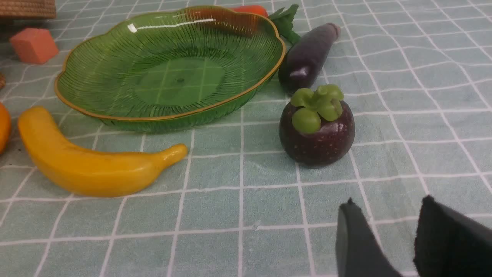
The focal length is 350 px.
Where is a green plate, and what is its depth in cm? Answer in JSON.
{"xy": [161, 124], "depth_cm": 32.0}
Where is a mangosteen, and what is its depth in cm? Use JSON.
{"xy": [317, 131], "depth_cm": 26.5}
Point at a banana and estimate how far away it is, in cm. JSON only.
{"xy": [92, 165], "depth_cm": 27.7}
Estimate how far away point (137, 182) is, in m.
0.282
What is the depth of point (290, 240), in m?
0.248
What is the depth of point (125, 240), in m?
0.260
